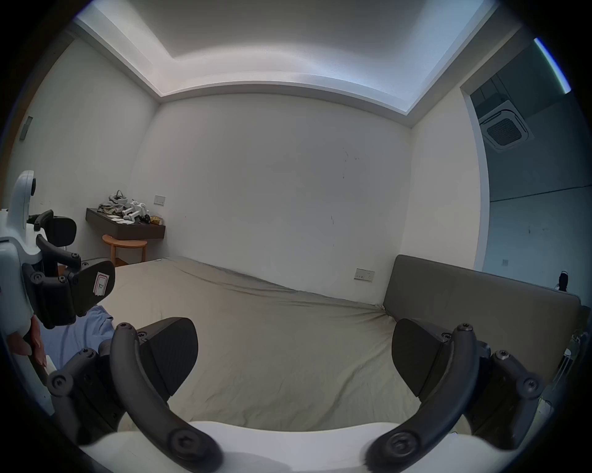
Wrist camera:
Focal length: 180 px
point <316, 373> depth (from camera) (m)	0.52
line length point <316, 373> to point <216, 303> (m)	0.65
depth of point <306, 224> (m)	1.45
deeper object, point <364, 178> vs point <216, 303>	point <364, 178>
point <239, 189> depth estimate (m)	1.47
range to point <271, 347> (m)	0.63
